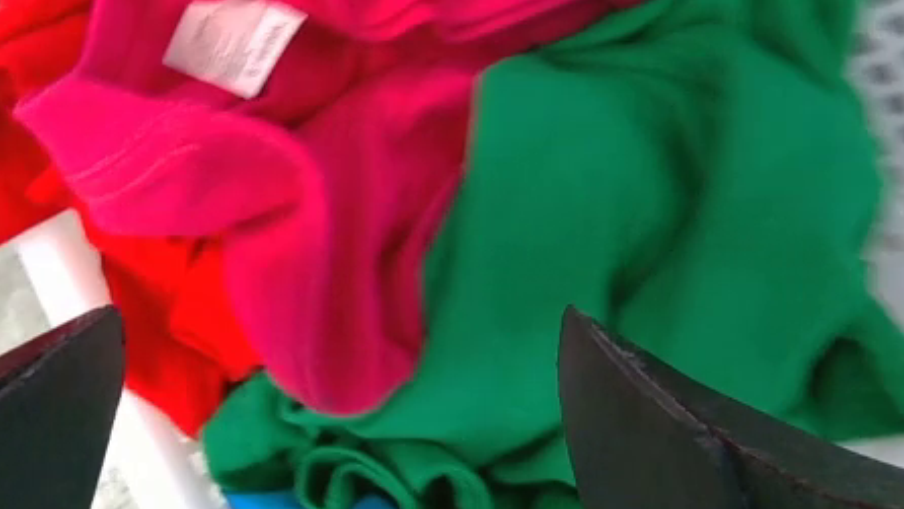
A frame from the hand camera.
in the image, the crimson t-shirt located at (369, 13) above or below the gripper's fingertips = above
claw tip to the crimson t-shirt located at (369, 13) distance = 84 millimeters
